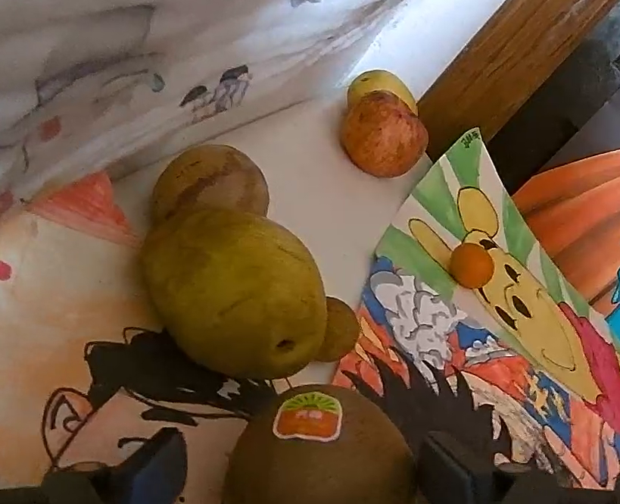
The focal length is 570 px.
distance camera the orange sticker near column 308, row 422 About 0.137 meters
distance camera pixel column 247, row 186 About 0.222 meters
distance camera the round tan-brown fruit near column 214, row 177 About 0.214 meters
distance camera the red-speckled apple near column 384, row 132 About 0.395 meters
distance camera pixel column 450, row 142 About 0.524 meters
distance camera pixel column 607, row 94 About 0.641 meters
